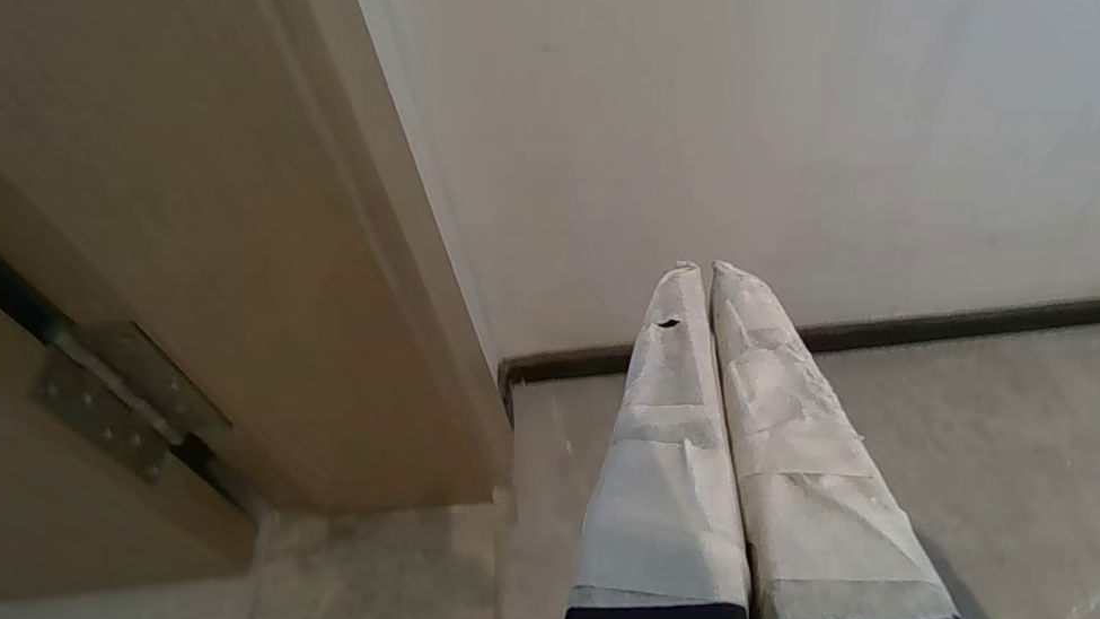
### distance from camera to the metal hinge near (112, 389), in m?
The metal hinge near (112, 389) sits about 0.576 m away.

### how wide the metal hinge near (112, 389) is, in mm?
83 mm wide.

